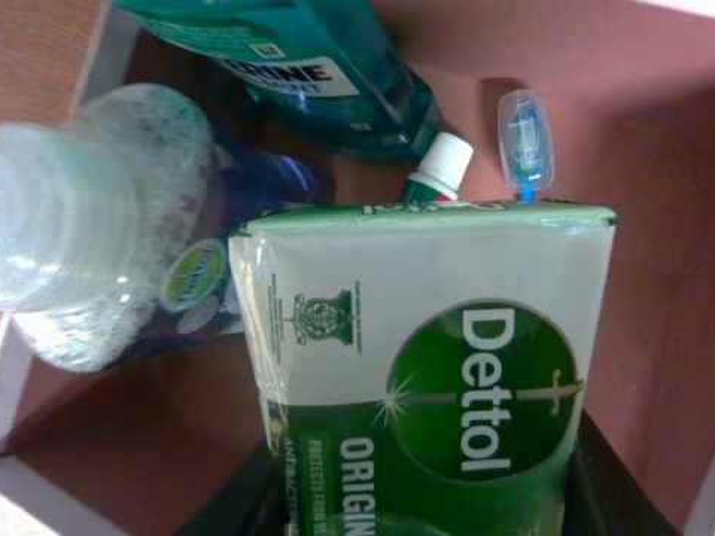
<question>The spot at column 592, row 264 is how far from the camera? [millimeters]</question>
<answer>64mm</answer>
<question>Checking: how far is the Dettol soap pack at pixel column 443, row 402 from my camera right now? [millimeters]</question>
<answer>67mm</answer>
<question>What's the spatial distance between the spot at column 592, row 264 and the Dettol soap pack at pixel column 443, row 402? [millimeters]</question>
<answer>28mm</answer>
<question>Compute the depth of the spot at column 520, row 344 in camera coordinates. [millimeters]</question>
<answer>65mm</answer>
